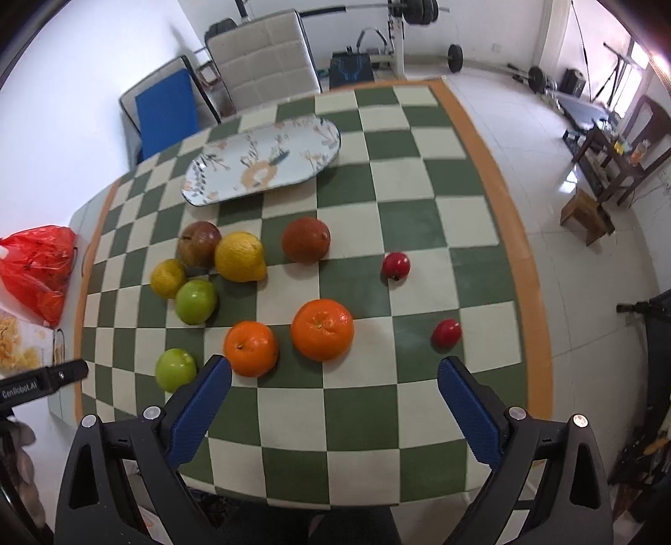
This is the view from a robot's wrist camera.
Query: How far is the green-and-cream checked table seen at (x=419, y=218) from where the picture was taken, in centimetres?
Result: 31.2 cm.
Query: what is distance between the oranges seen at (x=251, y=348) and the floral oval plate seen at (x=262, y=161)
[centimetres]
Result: 29.7 cm.
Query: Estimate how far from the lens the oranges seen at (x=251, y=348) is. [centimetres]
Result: 25.2 cm.
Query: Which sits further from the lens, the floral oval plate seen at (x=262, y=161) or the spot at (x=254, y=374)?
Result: The floral oval plate seen at (x=262, y=161).
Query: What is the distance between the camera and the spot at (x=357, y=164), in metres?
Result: 0.354 m.
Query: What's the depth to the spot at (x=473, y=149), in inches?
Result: 13.0 in.
